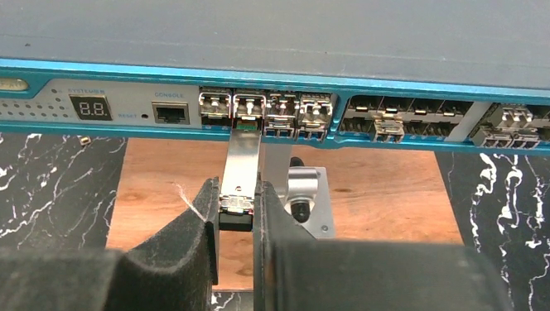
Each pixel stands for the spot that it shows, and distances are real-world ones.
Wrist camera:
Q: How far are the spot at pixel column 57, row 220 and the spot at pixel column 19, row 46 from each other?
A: Just about 34.3 cm.
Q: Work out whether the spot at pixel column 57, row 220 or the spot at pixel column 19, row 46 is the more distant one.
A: That would be the spot at pixel column 57, row 220.
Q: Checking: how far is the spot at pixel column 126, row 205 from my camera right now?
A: Somewhere near 43.1 cm.
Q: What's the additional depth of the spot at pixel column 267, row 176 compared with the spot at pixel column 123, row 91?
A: Something like 23.8 cm.
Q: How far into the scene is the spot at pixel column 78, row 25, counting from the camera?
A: I'd estimate 15.5 cm.
